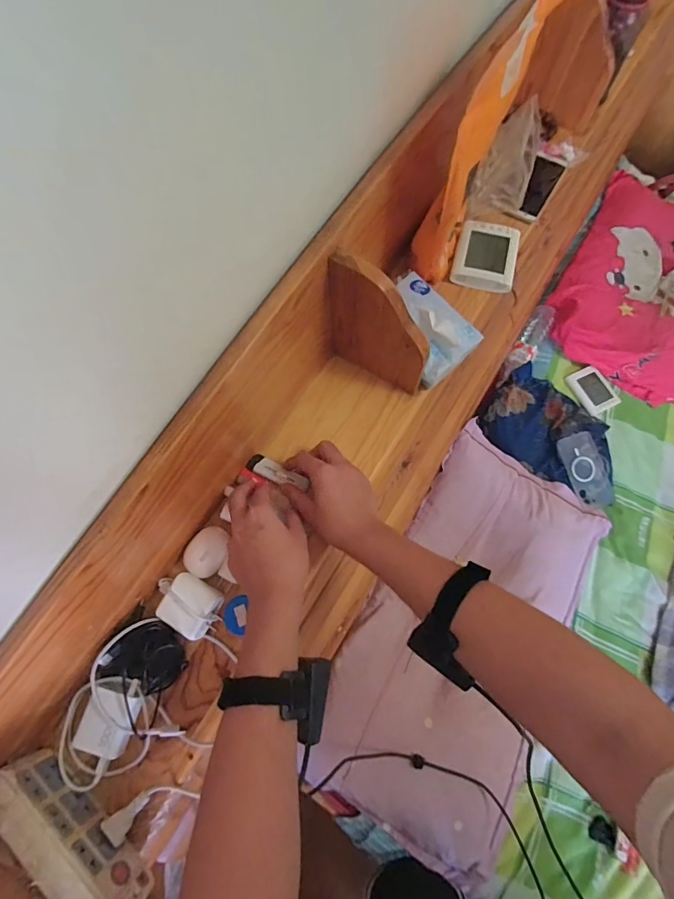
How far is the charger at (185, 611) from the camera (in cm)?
47.2
